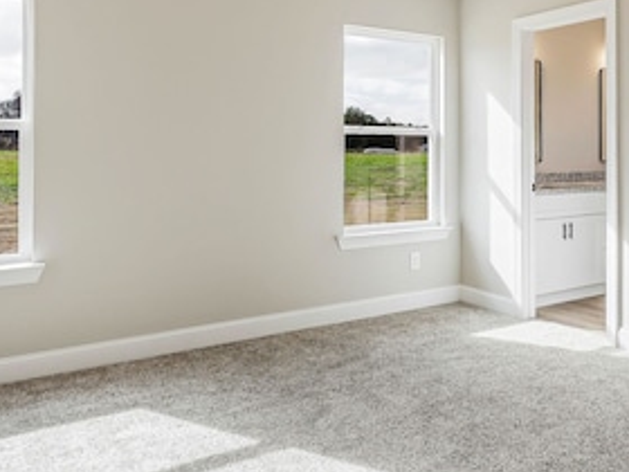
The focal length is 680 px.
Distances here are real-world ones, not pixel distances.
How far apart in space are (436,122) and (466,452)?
9.58ft

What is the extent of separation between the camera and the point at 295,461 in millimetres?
2818

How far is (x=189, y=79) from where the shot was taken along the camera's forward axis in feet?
13.7

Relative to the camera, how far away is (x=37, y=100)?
3807mm

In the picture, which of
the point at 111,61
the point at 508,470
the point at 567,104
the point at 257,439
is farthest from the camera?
the point at 567,104

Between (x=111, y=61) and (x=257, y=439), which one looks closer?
(x=257, y=439)

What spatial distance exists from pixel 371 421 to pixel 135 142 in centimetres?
207

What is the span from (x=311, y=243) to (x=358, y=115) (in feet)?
3.17

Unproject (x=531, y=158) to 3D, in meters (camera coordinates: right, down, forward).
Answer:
(1.53, -0.54, 4.62)

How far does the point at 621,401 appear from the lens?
319 centimetres

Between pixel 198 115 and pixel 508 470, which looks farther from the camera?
pixel 198 115

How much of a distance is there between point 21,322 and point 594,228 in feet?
13.0

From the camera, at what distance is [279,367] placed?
3.96 meters

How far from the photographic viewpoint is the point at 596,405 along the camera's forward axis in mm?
3156

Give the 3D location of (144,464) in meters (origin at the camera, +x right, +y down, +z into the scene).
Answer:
(-0.62, 0.85, 2.89)

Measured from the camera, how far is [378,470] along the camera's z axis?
269cm

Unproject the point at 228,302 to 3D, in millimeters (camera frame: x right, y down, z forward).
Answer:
(-506, 387, 4471)

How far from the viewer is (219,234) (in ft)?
14.4

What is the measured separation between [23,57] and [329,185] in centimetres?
196

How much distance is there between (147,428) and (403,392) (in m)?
1.17

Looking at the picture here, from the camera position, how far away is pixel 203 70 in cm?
419

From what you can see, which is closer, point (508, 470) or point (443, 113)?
point (508, 470)

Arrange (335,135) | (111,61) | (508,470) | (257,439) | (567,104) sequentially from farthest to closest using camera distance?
(567,104)
(335,135)
(111,61)
(257,439)
(508,470)
